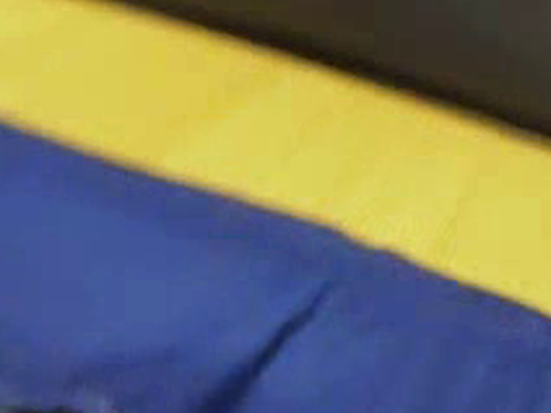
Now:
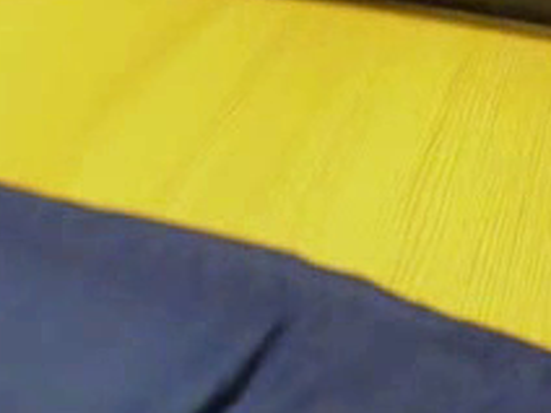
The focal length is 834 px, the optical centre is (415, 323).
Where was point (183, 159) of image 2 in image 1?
[259, 146]
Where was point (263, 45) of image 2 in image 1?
[323, 86]
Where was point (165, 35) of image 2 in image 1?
[243, 65]
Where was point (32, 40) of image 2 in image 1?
[130, 48]
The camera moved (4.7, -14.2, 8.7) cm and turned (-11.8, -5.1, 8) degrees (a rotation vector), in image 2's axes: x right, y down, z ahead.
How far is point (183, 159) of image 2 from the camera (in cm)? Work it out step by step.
In image 1: (259, 146)
Lens distortion: too large to triangulate
Depth by eye ≈ 47.2 cm
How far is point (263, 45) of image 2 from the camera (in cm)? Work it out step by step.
In image 1: (323, 86)
Lens distortion: too large to triangulate
Depth by eye ≈ 56.5 cm
